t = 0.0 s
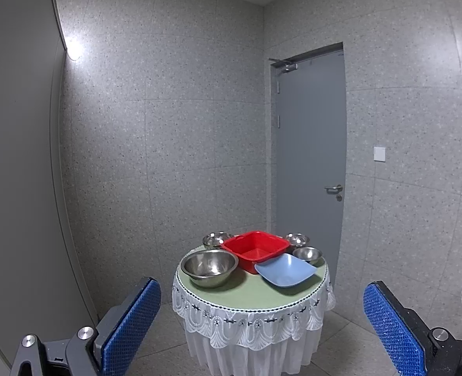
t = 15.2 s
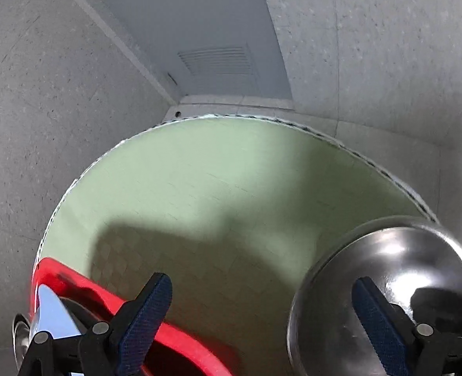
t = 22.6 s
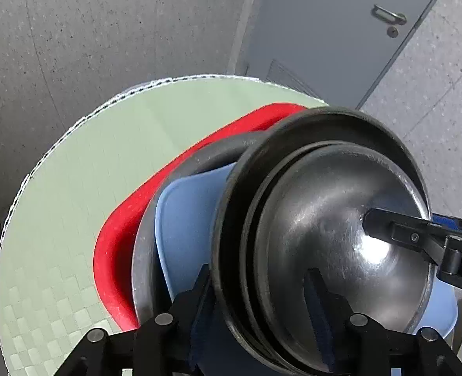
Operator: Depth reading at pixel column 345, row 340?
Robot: About 6 centimeters from the camera.
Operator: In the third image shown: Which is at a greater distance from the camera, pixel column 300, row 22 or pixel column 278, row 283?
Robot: Farther: pixel column 300, row 22
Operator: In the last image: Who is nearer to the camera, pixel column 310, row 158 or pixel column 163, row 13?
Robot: Pretty sure it's pixel column 310, row 158.
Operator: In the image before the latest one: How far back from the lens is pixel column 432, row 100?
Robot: Around 59 centimeters.
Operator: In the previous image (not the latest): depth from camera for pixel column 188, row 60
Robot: Its depth is about 113 centimeters.
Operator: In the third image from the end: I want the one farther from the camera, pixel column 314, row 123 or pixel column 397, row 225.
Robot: pixel column 314, row 123
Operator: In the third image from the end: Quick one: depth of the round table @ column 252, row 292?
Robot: Its depth is about 79 centimeters.
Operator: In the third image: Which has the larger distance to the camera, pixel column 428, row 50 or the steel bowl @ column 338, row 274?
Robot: Looks like pixel column 428, row 50.
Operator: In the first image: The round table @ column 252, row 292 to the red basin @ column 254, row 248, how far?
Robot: They're about 38 centimeters apart.
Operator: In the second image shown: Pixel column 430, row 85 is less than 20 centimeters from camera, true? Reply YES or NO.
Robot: NO
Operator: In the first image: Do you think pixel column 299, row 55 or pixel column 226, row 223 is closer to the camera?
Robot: Pixel column 299, row 55.
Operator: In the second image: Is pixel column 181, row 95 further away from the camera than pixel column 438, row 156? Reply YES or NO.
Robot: YES
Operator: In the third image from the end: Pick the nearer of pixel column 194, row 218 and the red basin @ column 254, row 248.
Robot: It's the red basin @ column 254, row 248.
